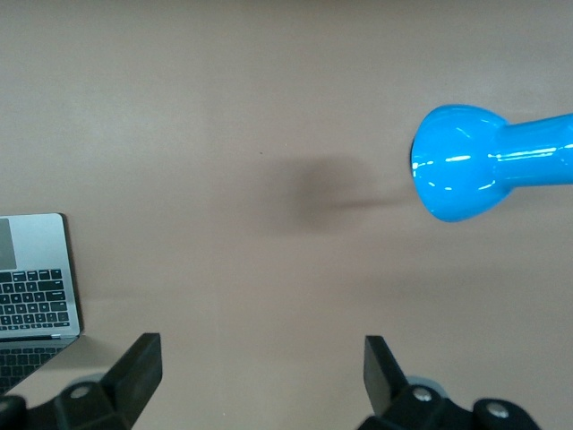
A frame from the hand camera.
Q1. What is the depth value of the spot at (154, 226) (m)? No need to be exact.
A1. 0.57 metres

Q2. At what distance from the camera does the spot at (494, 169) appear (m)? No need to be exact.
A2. 0.30 metres

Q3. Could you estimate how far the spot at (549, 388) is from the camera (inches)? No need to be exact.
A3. 25 inches

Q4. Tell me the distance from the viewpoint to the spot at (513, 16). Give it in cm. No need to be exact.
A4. 53 centimetres

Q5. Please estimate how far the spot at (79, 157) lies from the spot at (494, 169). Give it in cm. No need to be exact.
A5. 57 centimetres

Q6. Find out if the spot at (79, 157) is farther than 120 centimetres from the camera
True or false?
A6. False

